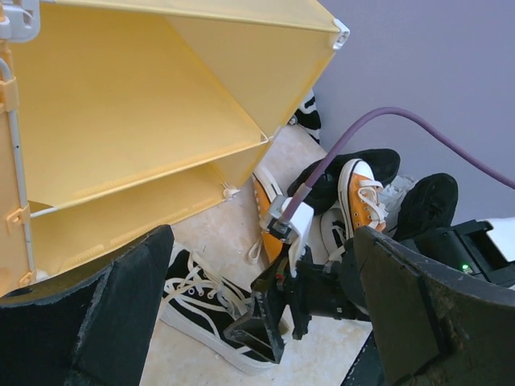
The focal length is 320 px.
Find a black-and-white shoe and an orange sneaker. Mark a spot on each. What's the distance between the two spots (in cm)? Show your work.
Black-and-white shoe: at (204, 301), depth ~ 42.0 cm
Orange sneaker: at (358, 188), depth ~ 59.6 cm
Gap across the image ~ 30.3 cm
Depth gap = 59.6 - 42.0 = 17.6 cm
Straight-line distance = sqrt(gap across the image**2 + depth gap**2) = sqrt(30.3**2 + 17.6**2) = 35.0 cm
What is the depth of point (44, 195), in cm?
29.1
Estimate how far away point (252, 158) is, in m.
0.543
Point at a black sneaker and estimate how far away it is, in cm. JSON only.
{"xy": [428, 207], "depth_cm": 63.3}
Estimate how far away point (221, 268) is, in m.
0.517
